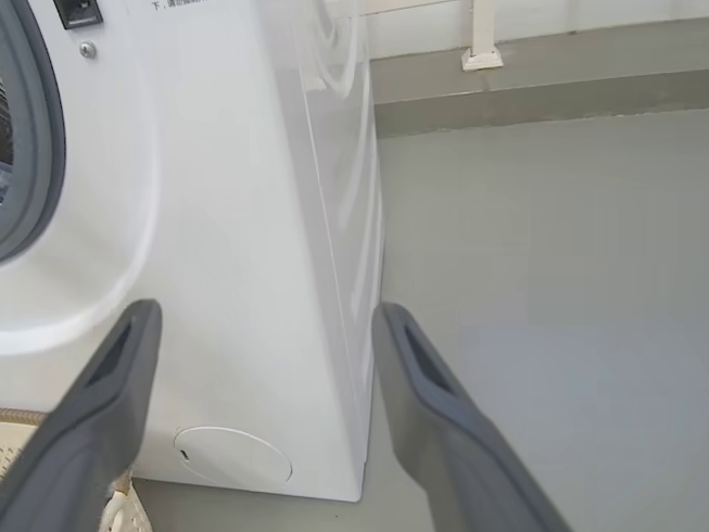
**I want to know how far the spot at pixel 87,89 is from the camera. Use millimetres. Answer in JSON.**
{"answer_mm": 257}

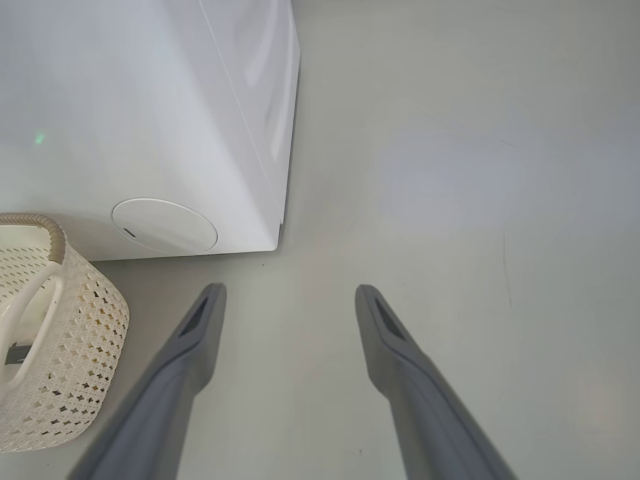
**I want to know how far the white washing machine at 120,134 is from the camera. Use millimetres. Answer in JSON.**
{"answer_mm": 213}

